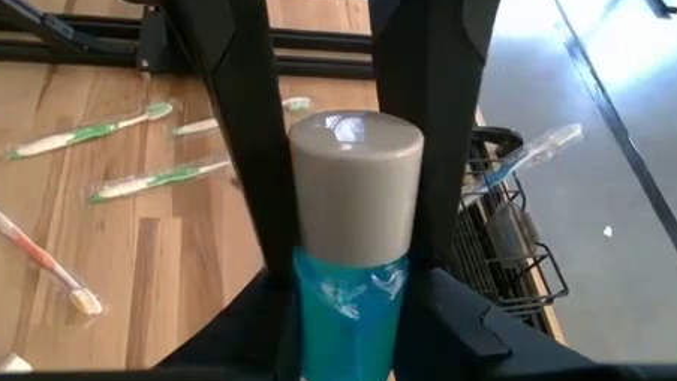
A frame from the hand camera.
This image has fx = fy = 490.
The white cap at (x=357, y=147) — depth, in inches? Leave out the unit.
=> 3.0
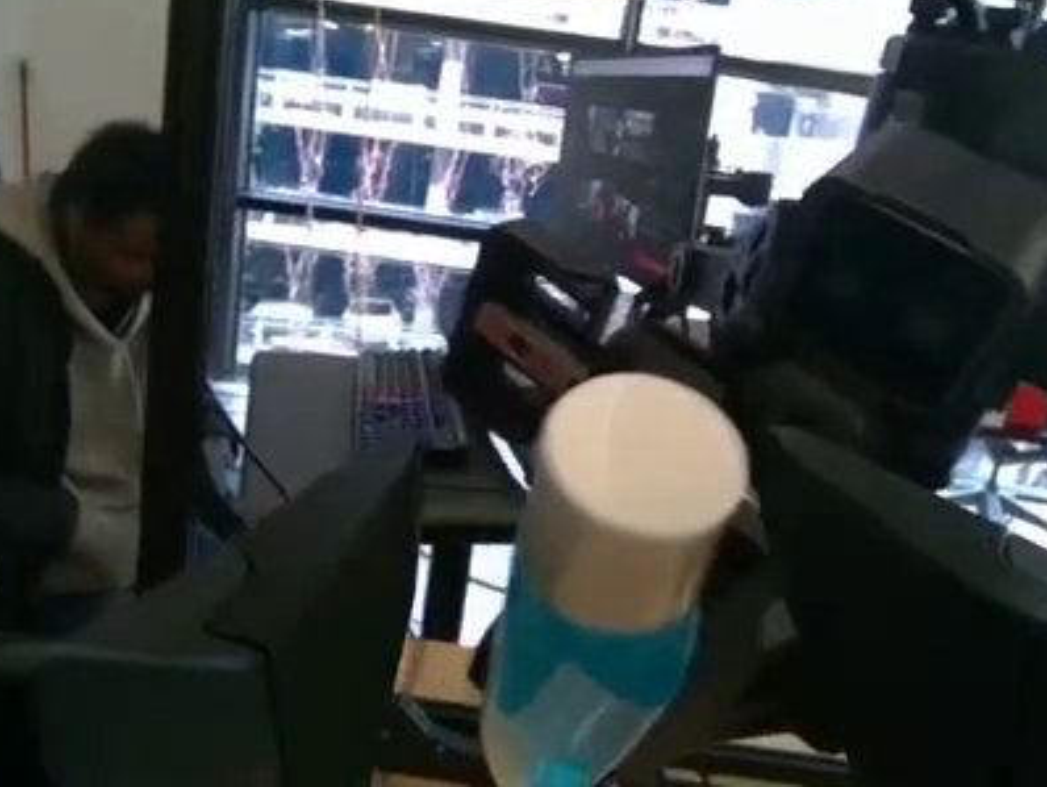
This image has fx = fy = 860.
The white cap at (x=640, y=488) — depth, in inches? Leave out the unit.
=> 3.3
